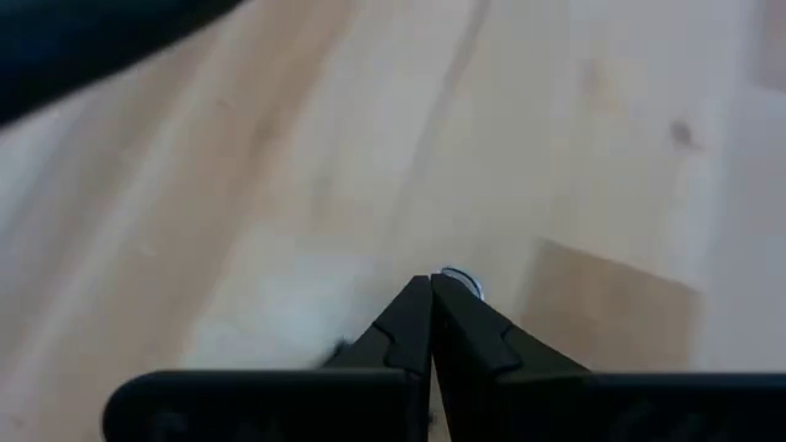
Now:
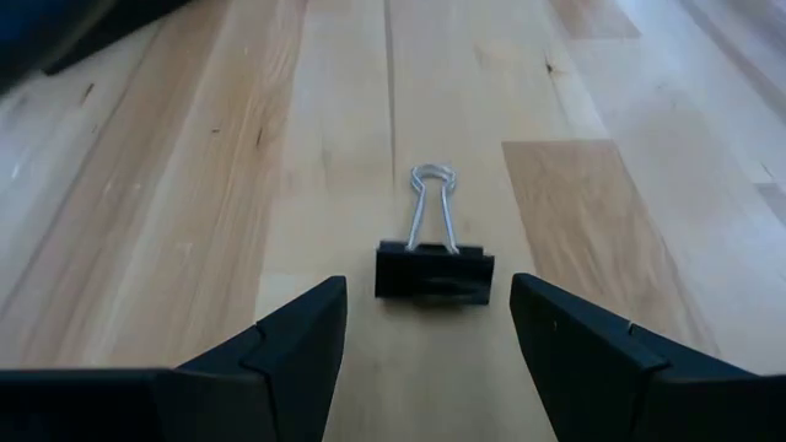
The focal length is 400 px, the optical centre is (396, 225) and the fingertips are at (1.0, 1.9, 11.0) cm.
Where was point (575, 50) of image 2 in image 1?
[743, 108]
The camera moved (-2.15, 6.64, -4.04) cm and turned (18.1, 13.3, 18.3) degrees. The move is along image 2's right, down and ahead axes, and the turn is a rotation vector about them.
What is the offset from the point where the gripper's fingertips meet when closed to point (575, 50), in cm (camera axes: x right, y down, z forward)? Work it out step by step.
Match in image 1: (743, 108)
Lens distortion: small
Corrected for the turn = (743, 108) rotated by (-18.1, -13.3, -18.3) degrees = (567, 174)
Parallax in y = 174 − 50 = 124 px
Pixels from centre = 174 − 225 = -51 px
Depth = (focal length × move down − pixels from centre × move ahead) / parallax = (400 × 6.64 − (-51) × (-4.04)) / 124 = (2656 − 206.04) / 124 = 2449.96 / 124 = 19.8 cm
Right of the camera ≈ 9.0 cm
Down from the camera ≈ -8.8 cm
From the fingertips = (right, down, depth) − fingertips = (9.0, -8.8, 19.8) − (1.0, 1.9, 11.0) = (8.0, -10.7, 8.8) cm
Is that point where the fingertips would close? no
